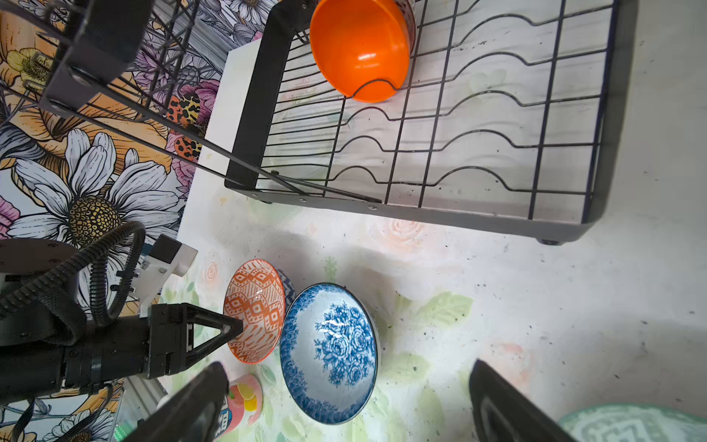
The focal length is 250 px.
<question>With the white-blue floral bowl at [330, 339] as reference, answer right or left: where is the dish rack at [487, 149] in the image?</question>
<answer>right</answer>
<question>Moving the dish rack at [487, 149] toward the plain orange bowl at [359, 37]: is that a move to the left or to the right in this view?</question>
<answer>left</answer>
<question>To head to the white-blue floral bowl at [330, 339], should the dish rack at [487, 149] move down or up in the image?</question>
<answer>down</answer>
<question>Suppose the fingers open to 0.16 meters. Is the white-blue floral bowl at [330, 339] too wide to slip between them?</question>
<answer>no</answer>
